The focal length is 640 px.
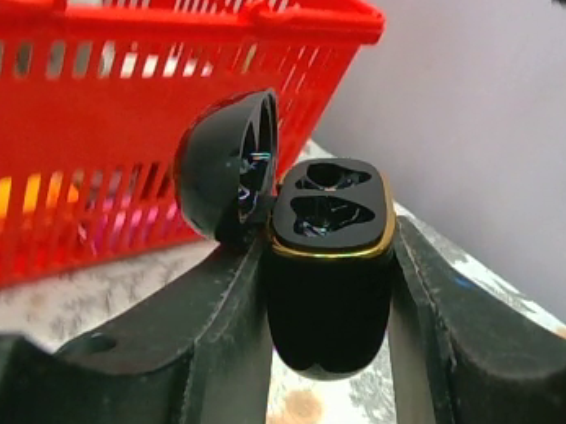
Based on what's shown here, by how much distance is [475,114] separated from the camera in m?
0.732

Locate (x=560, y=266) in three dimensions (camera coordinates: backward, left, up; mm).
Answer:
(-713, -316, -63)

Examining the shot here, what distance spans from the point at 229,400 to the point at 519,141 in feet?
2.264

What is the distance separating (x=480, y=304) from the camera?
0.091 metres

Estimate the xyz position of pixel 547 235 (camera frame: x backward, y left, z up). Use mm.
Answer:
(-714, -302, -28)

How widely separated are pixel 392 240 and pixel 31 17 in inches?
10.95

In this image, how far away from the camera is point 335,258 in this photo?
10.9 centimetres

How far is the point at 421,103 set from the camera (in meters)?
0.774

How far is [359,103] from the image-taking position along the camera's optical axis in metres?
0.834

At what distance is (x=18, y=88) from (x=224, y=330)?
33.0 centimetres

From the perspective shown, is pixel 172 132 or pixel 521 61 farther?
pixel 521 61

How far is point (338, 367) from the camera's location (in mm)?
125

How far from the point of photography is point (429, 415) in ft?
0.240

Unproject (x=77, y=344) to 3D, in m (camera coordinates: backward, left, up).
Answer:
(-0.079, 0.024, -0.015)

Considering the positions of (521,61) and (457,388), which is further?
(521,61)

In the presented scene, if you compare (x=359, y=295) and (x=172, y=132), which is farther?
(x=172, y=132)

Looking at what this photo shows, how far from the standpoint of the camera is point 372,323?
0.120 m

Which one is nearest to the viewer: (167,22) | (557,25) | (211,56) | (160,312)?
(160,312)

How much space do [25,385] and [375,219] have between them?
0.089 metres

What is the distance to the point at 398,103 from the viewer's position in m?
0.796

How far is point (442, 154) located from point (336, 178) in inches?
26.16

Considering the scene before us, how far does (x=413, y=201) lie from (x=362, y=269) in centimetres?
72.5

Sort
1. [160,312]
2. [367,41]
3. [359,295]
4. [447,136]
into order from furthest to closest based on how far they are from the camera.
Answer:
[447,136]
[367,41]
[359,295]
[160,312]
